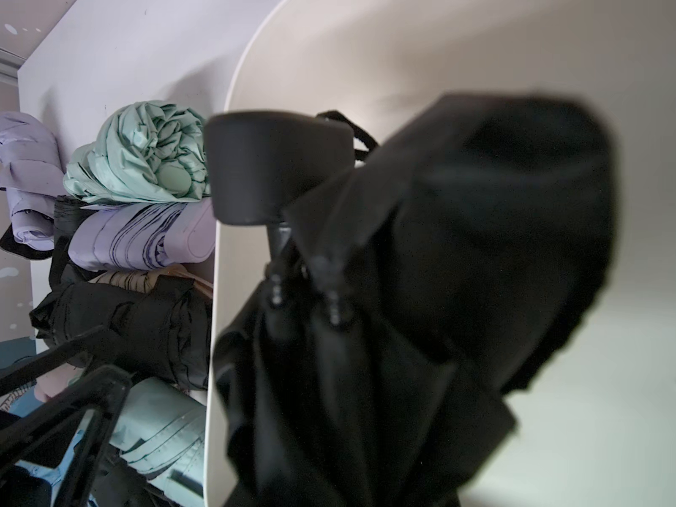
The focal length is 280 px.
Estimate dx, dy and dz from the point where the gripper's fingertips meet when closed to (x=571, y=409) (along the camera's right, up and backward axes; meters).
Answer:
(0.109, -0.016, -0.038)

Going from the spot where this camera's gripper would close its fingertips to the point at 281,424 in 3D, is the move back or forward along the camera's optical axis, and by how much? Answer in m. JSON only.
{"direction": "back", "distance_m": 0.038}

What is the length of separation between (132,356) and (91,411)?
0.076m

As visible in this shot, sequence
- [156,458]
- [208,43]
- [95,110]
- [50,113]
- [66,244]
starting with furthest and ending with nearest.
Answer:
1. [50,113]
2. [95,110]
3. [66,244]
4. [208,43]
5. [156,458]

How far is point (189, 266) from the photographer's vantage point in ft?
0.844

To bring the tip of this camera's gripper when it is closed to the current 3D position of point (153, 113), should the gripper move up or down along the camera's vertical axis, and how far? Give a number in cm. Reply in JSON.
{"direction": "up", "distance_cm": 13.3}

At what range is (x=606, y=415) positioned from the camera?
0.128 m

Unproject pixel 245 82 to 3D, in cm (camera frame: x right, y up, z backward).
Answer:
(-4.0, 6.9, -12.0)

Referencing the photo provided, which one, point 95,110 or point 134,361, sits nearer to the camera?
point 134,361

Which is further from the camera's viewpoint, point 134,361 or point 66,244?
point 66,244

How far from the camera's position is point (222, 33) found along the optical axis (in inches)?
9.05

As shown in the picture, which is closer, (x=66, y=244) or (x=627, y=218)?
(x=627, y=218)

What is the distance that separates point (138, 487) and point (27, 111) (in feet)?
1.878

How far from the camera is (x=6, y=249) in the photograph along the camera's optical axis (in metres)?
0.324

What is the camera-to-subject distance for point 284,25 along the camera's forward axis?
108mm

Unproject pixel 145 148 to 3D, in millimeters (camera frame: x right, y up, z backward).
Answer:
(-120, 61, -170)

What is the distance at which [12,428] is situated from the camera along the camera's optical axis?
105 millimetres

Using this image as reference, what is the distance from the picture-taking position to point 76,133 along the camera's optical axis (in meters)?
0.364

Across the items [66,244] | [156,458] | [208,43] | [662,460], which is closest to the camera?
[662,460]

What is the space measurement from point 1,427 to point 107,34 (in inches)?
15.03

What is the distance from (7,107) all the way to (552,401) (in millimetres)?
856

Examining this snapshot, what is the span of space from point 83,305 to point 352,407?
246mm

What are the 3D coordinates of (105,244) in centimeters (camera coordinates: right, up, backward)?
(-19.1, 0.7, -22.4)

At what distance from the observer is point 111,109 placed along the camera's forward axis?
319mm

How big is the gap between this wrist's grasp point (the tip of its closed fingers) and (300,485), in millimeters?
42

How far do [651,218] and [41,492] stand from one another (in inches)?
12.04

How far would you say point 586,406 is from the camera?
0.431 feet
